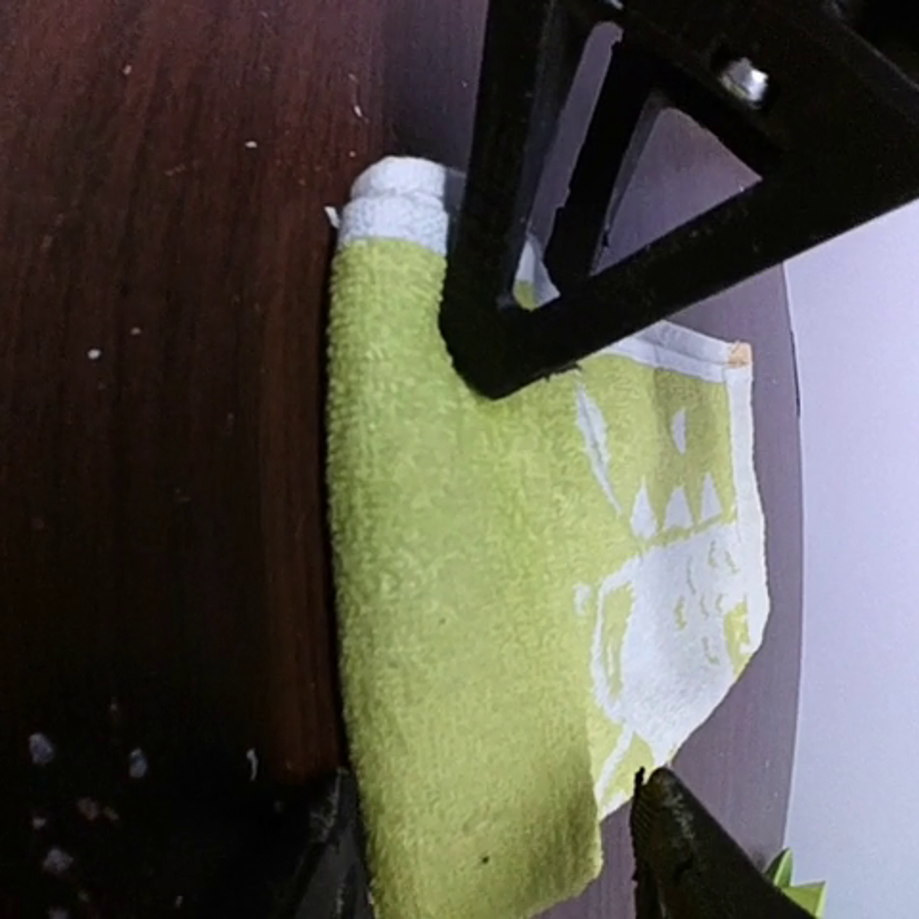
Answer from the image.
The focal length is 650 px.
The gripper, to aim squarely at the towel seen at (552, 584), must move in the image up.
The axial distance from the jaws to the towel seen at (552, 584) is 39 mm.
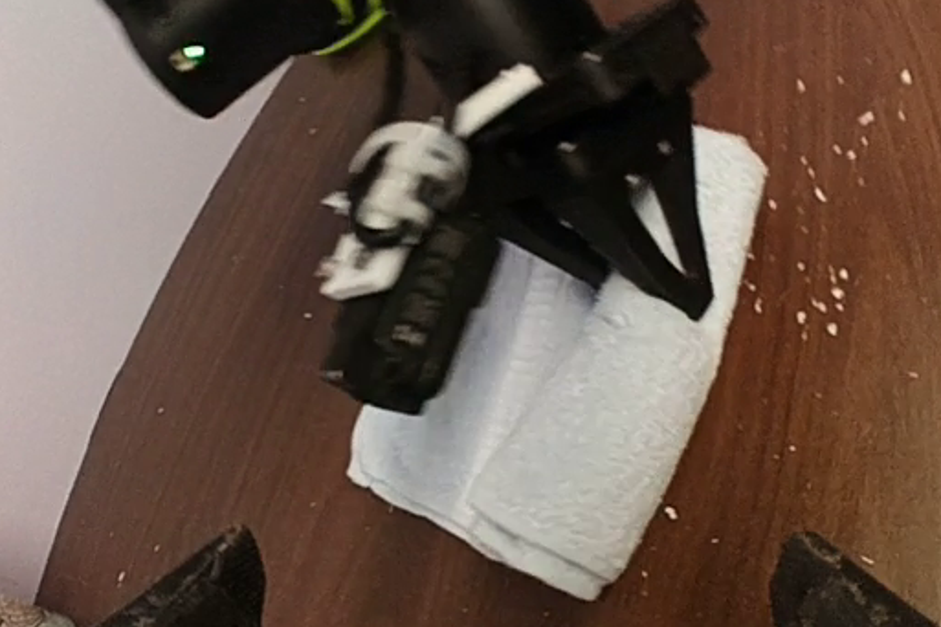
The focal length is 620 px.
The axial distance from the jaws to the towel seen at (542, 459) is 84 mm.
